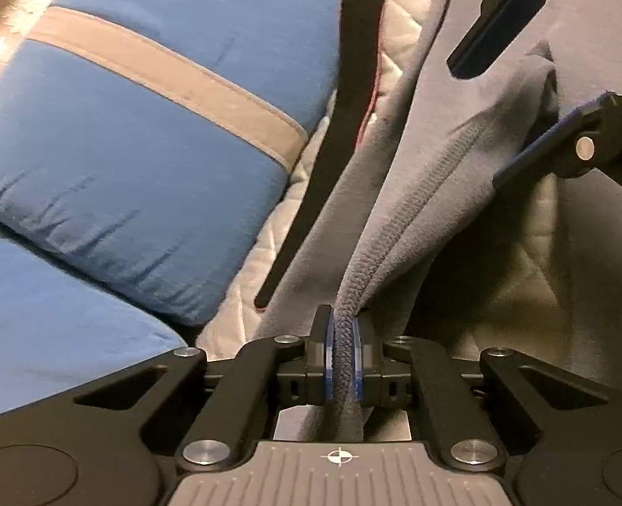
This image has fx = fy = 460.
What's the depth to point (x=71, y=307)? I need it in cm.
36.3 centimetres
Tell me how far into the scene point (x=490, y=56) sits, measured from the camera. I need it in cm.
15.8 centimetres
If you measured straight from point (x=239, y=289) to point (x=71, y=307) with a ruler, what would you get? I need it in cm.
15.4 centimetres
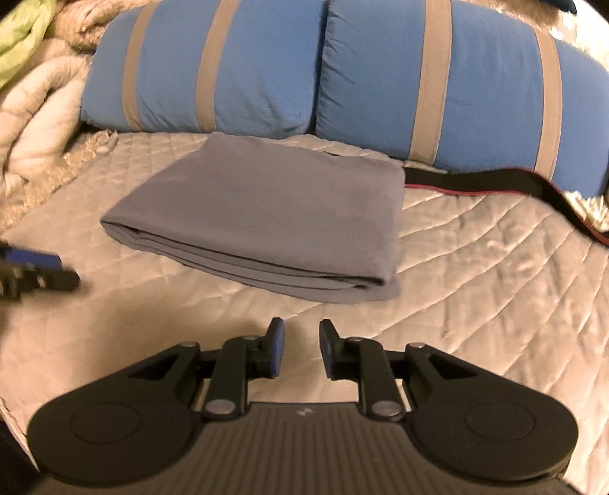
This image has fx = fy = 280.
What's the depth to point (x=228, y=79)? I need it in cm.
42.0 centimetres
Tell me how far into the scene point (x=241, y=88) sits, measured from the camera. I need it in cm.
42.5 centimetres
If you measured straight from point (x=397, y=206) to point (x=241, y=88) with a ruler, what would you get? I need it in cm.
36.4 centimetres
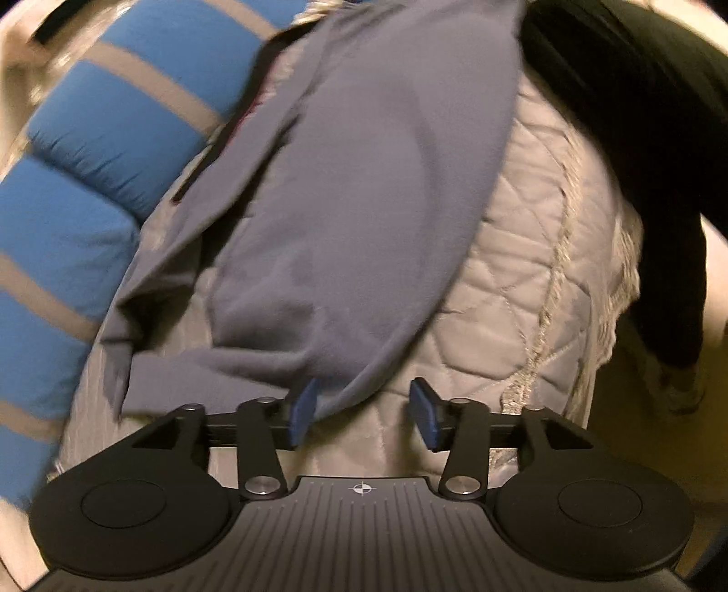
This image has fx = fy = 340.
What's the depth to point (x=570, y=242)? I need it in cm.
18.2 centimetres
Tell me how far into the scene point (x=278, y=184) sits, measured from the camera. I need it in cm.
29.7 centimetres
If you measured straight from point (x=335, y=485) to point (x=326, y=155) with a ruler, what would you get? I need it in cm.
28.0 centimetres
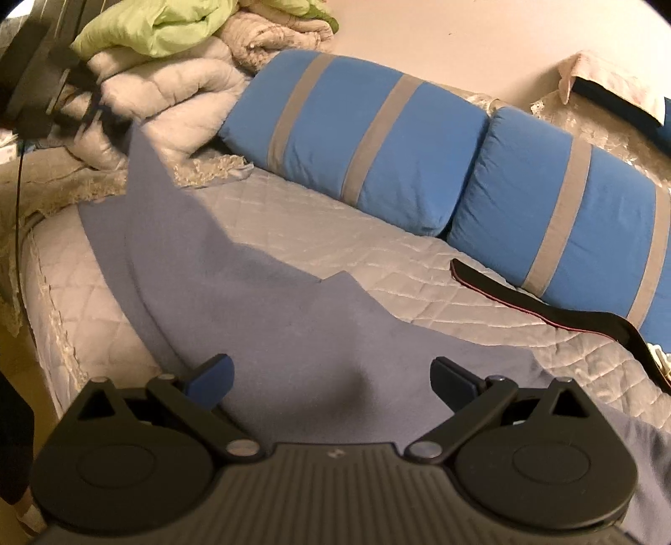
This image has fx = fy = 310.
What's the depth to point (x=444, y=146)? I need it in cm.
52.9 centimetres
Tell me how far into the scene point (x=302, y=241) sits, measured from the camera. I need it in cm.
42.9 centimetres
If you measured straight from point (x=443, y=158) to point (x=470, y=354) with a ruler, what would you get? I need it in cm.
41.1 centimetres
